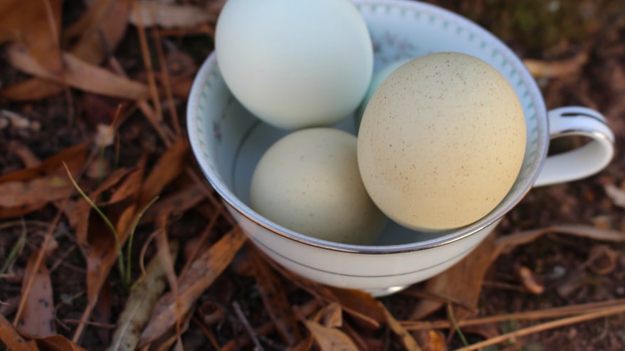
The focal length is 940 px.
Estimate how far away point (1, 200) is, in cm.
26.6
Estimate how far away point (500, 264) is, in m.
0.284
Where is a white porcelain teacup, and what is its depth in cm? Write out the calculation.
Pixel: (396, 245)
Edges: (210, 182), (603, 119)
Apparent size = √((603 - 210)² + (182 - 119)²) = 398 px
True size ≈ 10.8 cm
Depth = focal length · true size / apparent size = 940 · 10.8 / 398 = 25.5 cm
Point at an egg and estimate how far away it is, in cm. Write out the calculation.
Pixel: (441, 141)
Edges: (399, 223), (482, 61)
Apparent size = √((482 - 399)² + (223 - 61)²) = 182 px
True size ≈ 4.4 cm
Depth = focal length · true size / apparent size = 940 · 4.4 / 182 = 22.7 cm
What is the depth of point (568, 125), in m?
0.248
